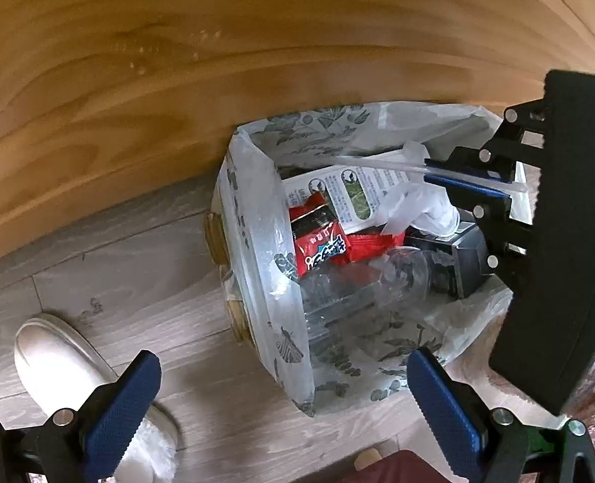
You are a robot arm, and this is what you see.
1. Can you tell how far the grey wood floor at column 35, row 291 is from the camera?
Maybe 276 millimetres.
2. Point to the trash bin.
column 267, row 250
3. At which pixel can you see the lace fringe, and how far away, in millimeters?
I can't answer that: there isn't a lace fringe in the photo.
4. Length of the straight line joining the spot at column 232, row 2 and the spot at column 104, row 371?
Around 363 millimetres, point to point.
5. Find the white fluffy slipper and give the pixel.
column 86, row 380
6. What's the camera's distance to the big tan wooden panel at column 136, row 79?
Depth: 86 millimetres.
